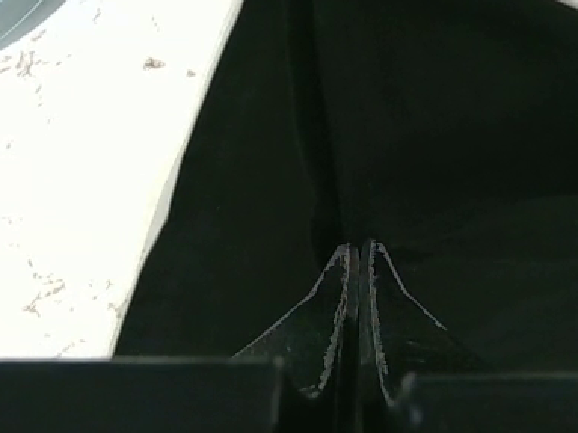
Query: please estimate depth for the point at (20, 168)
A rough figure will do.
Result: 26 cm.
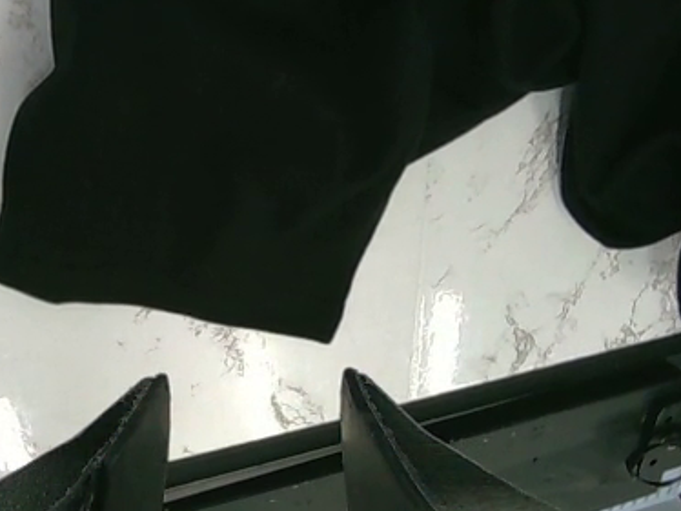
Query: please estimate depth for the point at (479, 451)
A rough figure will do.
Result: 45 cm.
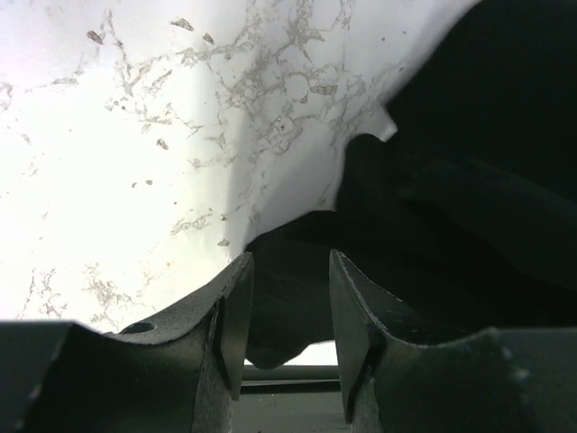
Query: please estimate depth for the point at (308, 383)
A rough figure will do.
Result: 44 cm.
